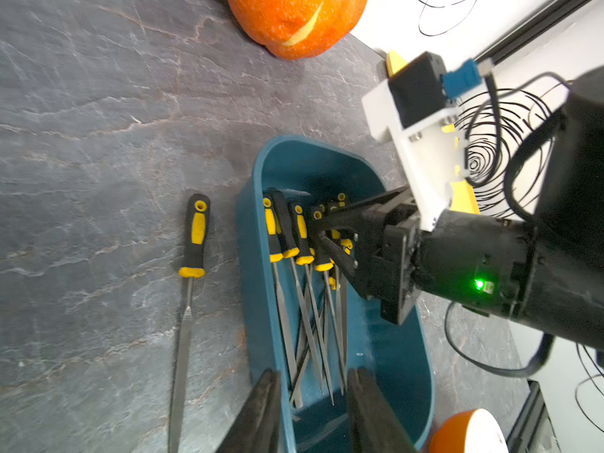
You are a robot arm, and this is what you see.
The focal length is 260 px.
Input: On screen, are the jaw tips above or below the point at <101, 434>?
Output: Above
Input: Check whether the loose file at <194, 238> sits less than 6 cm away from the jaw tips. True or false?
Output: False
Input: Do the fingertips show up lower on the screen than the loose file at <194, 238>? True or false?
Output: True
